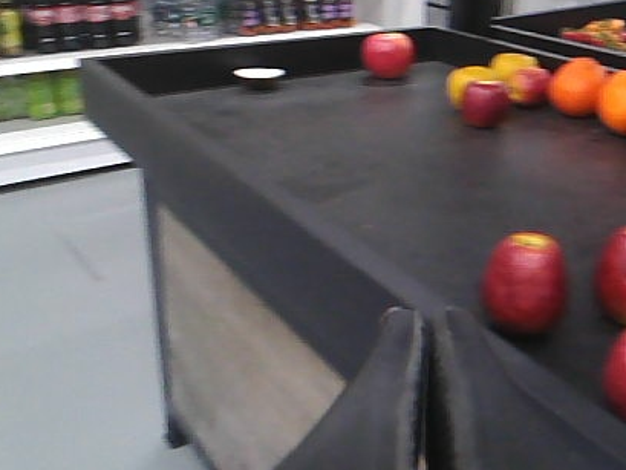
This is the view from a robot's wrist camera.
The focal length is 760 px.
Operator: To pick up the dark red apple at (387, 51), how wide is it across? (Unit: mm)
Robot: 98
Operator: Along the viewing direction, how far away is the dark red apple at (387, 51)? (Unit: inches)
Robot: 55.5
